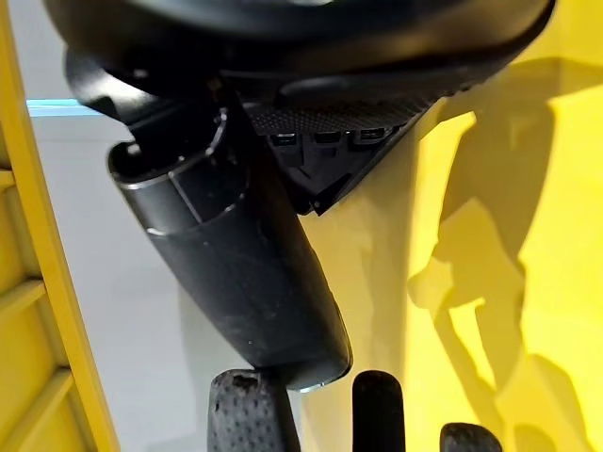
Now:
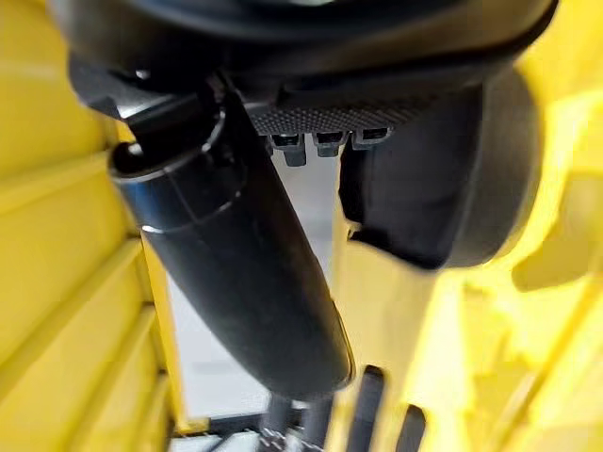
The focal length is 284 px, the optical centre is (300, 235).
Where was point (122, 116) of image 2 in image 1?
on the gripper
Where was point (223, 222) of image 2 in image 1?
on the gripper
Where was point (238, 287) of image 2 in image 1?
on the gripper
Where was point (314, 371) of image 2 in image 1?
on the gripper
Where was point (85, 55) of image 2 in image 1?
on the gripper
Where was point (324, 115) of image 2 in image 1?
on the gripper
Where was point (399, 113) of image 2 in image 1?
on the gripper
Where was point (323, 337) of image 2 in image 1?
on the gripper
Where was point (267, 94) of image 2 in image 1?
on the gripper
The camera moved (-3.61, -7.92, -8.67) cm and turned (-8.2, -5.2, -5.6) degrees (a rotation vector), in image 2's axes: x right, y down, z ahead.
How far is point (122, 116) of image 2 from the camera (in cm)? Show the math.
Same point in image 1: it moves with the camera, so can't triangulate
Depth: about 5.6 cm
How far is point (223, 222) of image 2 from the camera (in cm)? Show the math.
Same point in image 1: it moves with the camera, so can't triangulate
Depth: about 6.0 cm
